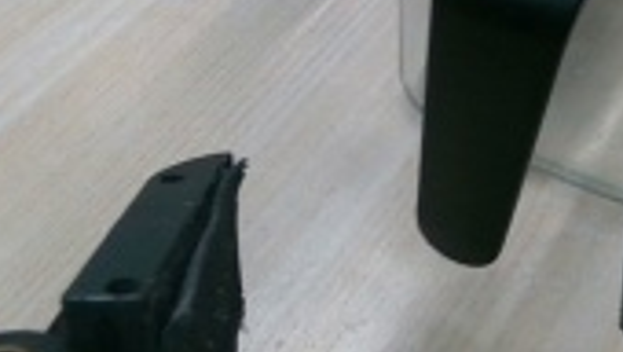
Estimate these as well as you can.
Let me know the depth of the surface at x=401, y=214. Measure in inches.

6.5 inches.

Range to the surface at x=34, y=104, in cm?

19.0 centimeters.

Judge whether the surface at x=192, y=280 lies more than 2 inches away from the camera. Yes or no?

Yes.

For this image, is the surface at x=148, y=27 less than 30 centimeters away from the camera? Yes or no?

Yes.

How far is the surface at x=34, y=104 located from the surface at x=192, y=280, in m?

0.122 meters.

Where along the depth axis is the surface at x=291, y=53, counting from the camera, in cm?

19.3 centimeters.

